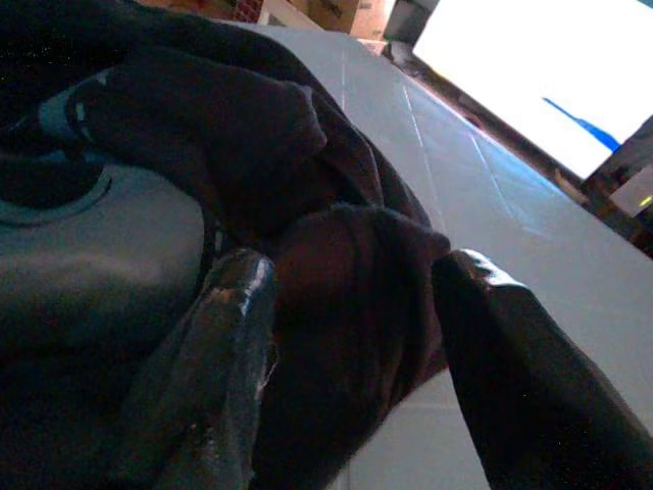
the depth at the black shirt at [347, 276] in m? 0.122 m
the depth at the spot at pixel [348, 217] in m? 0.129 m
the depth at the spot at pixel [213, 311] in m? 0.069 m
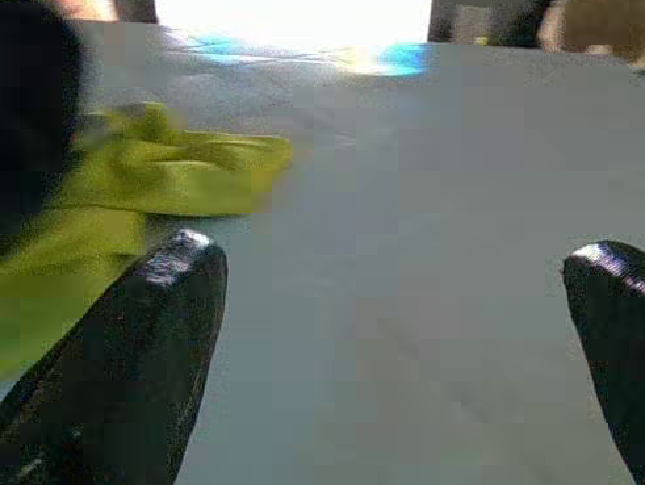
the depth at the yellow-green cloth at [147, 175] in m? 0.272 m
the depth at the spot at pixel [78, 348] in m? 0.068 m
the depth at the spot at pixel [627, 421] in m? 0.080 m
